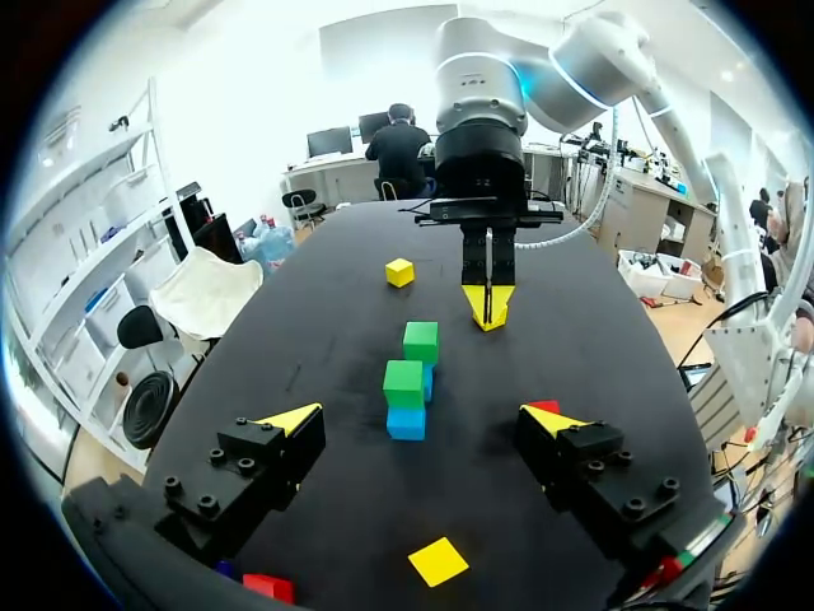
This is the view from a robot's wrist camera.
Q: With depth measured from the camera, does `depth(the blue cube at (405, 423)) < depth(the yellow cube at (400, 270))` hold?
(1) yes
(2) no
A: 1
Q: Which side of the photo, top or bottom, should a crop start from so that the blue cube at (405, 423) disappears before the yellow cube at (400, 270)?
(1) top
(2) bottom
A: 2
Q: Raising the minimum range of a depth filter until one of the green cube at (402, 387) or the yellow cube at (400, 270) is dropped, which goes first?
(1) the green cube
(2) the yellow cube
A: 1
Q: Cropping away the upper part of the picture bit by bit, which of the yellow cube at (400, 270) or the blue cube at (405, 423) is the last to remain?
(1) the yellow cube
(2) the blue cube
A: 2
